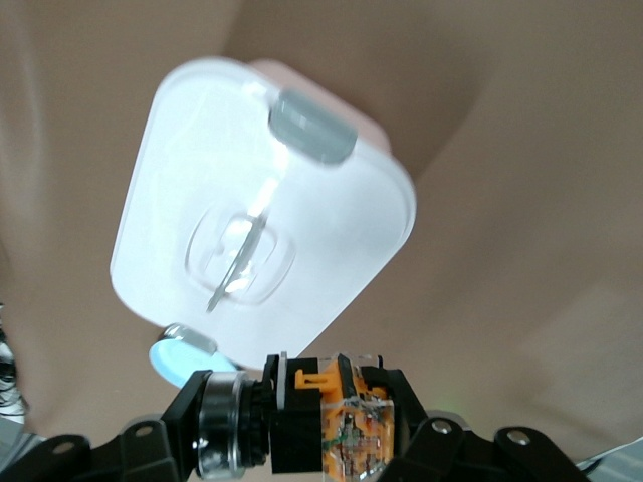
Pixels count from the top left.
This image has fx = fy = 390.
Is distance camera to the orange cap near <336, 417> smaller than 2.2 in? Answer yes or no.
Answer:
no
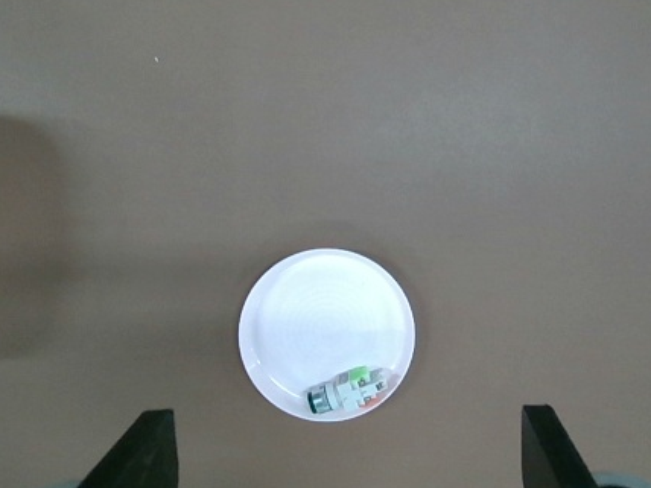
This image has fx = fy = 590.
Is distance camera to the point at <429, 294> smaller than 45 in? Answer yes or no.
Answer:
yes
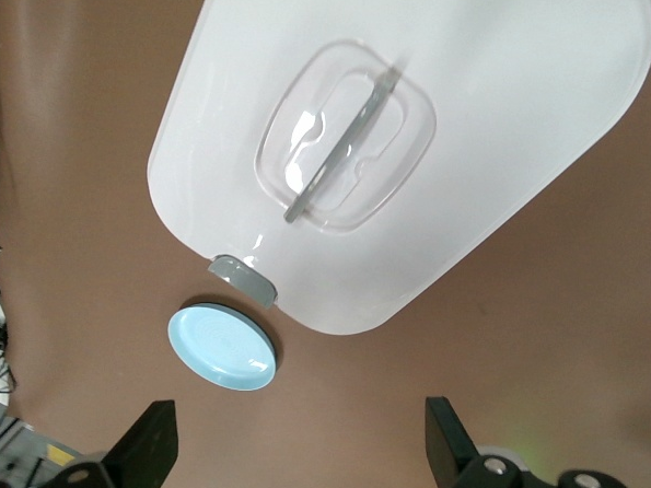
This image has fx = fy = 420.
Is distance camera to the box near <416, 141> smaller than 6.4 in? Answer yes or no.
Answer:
no
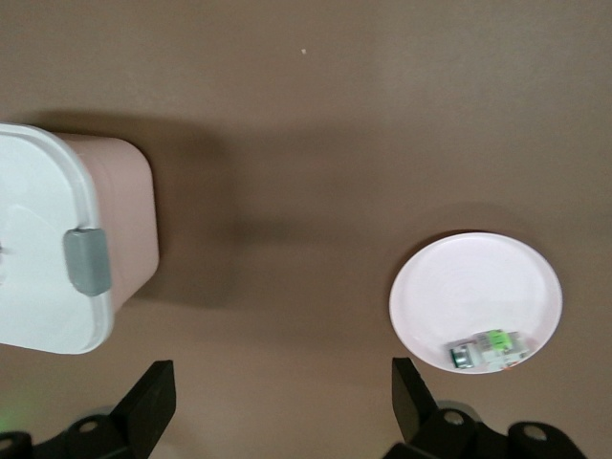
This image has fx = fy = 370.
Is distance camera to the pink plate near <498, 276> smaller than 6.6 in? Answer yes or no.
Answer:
no
